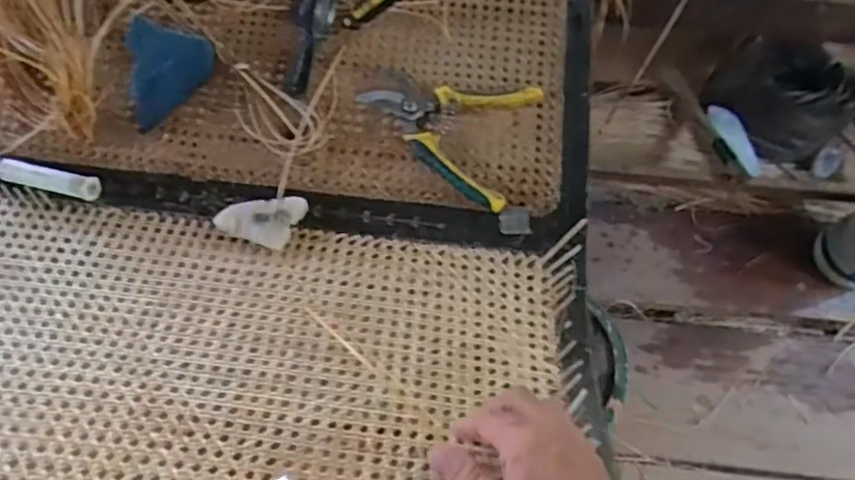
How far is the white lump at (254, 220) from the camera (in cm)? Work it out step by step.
Opposite edges: (212, 221), (308, 209)
Real size across the view ≈ 9.4 cm
Size in the image = √((308 − 212)² + (221 − 209)²) = 97 px
Focal length ≈ 600 px
Distance = focal length × real size ÷ size in the image = 600 × 9.4 ÷ 97 = 58.1 cm
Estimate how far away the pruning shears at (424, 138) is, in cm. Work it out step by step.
Opposite edges: (355, 99), (544, 93)
Real size across the view ≈ 19.4 cm
Size in the image = √((544 − 355)² + (99 − 93)²) = 189 px
Distance = focal length × real size ÷ size in the image = 600 × 19.4 ÷ 189 = 61.6 cm
